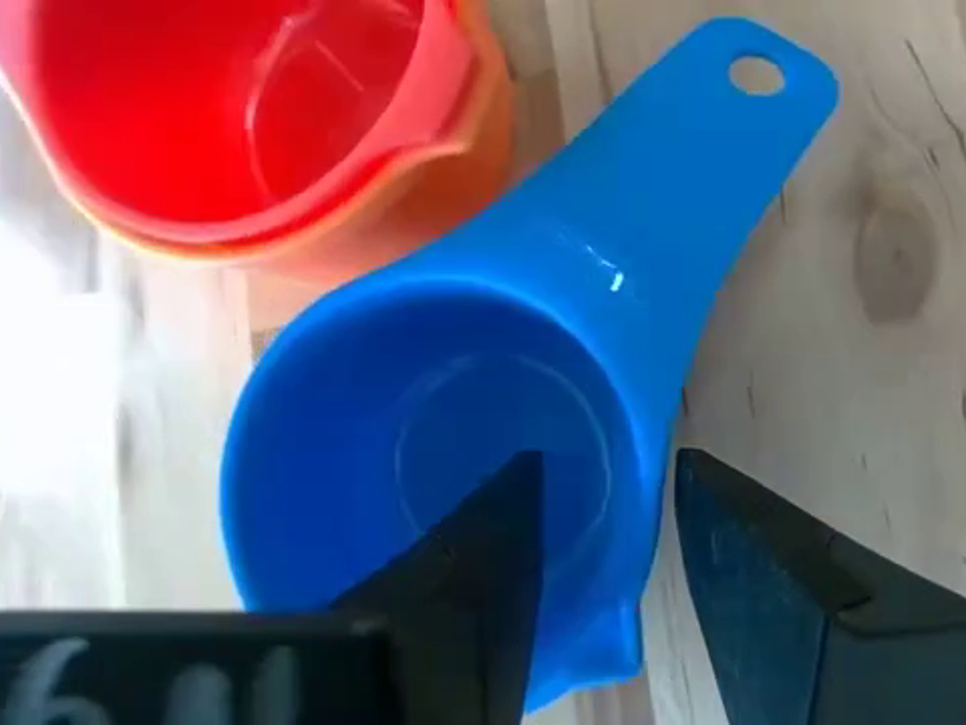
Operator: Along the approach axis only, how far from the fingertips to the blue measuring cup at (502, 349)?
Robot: The forward distance from the fingertips along the approach axis to the blue measuring cup at (502, 349) is 3.6 cm.
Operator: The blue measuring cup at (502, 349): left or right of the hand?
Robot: For alignment with the blue measuring cup at (502, 349), the direction of travel is left.
